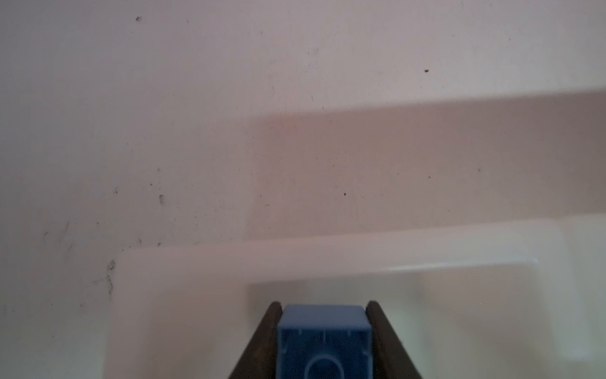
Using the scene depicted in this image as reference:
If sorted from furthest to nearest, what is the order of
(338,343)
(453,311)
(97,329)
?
(97,329) → (453,311) → (338,343)

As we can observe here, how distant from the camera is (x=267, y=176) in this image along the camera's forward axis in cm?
15.1

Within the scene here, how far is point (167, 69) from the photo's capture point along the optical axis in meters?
0.172

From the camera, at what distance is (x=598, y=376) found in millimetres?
113

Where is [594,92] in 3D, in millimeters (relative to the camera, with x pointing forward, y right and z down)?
(142, 192, -60)

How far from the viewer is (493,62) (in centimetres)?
15.2

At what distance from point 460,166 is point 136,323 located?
0.204m

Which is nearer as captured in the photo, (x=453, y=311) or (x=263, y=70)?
(x=453, y=311)

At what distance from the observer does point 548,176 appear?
0.440 feet

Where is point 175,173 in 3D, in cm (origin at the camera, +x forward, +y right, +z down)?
(15.8, -7.8, -1.0)

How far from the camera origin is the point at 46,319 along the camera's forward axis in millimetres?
150

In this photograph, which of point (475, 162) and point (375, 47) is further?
point (375, 47)

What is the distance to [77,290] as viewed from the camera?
0.151 m

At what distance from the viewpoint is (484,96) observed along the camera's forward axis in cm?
14.8

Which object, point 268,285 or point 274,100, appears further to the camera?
point 274,100

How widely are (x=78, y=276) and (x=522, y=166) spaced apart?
26.8cm

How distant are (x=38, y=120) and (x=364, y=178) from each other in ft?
0.709

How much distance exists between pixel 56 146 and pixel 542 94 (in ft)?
1.040

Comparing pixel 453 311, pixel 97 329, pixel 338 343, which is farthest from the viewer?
pixel 97 329

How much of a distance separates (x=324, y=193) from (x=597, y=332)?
157mm

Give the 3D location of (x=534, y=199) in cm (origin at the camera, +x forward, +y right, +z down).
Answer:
(13.2, 13.6, 0.5)

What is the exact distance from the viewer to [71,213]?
159mm

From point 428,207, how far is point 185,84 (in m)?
0.174
